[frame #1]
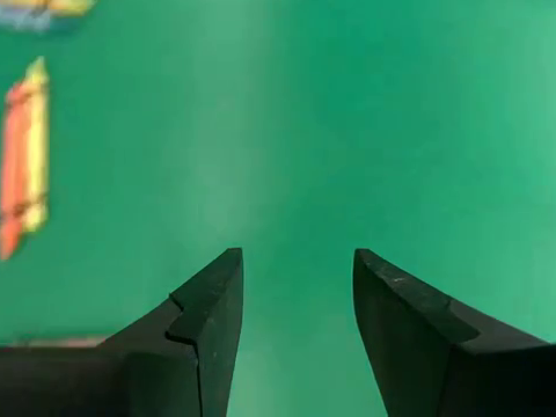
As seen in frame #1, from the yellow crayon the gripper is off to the right.
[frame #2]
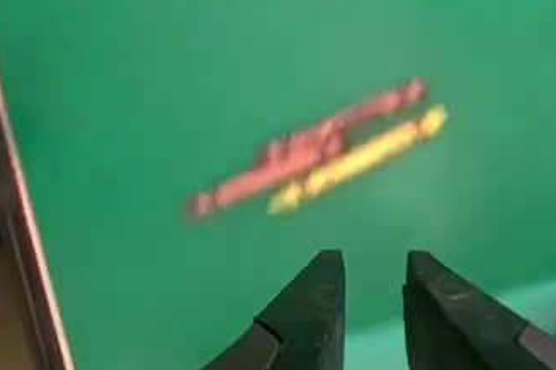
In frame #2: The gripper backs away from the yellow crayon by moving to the left.
